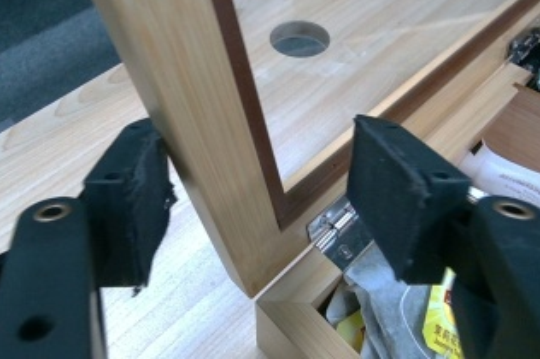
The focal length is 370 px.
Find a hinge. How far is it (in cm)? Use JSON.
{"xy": [340, 236], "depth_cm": 12.8}
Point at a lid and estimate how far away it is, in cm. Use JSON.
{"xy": [405, 19], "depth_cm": 32.0}
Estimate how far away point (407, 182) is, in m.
0.077
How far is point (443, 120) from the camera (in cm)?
15.4
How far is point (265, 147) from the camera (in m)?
0.088
